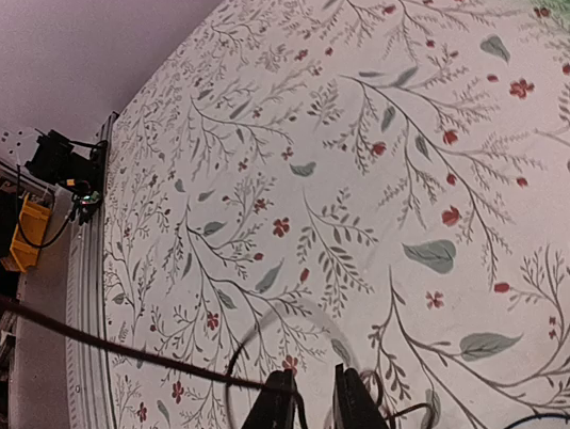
Question: The spot at 433,17 and the spot at 37,25: which is further from the camera?
A) the spot at 37,25
B) the spot at 433,17
Answer: A) the spot at 37,25

Question: I'm trying to figure out if the spot at 25,1 or the spot at 199,339 is closer to the camera. Which?
A) the spot at 199,339
B) the spot at 25,1
Answer: A) the spot at 199,339

Question: Which of the spot at 426,196 and the spot at 109,84 is at the greater distance from the camera?
A) the spot at 109,84
B) the spot at 426,196
Answer: A) the spot at 109,84

Question: The spot at 297,384: less than 160 millimeters from camera?
A) Yes
B) No
Answer: B) No

Question: The spot at 199,339 and the spot at 37,25: distance?
A) 1042 millimeters
B) 1488 millimeters
C) 730 millimeters
D) 2125 millimeters
Answer: C) 730 millimeters

Question: In the actual world, the spot at 433,17 is how far from the spot at 109,84?
A) 720 millimeters
B) 1321 millimeters
Answer: A) 720 millimeters

